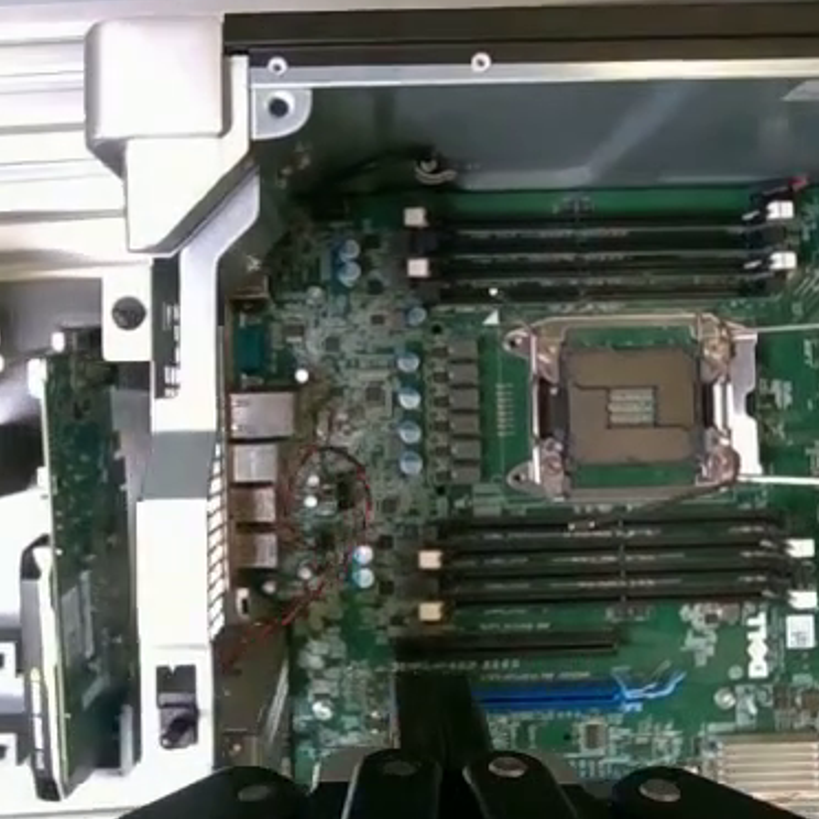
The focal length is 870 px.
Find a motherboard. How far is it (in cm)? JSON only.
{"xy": [602, 454], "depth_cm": 35.7}
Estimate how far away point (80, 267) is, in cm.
37.7
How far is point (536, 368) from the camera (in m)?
0.358
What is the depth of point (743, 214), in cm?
36.1
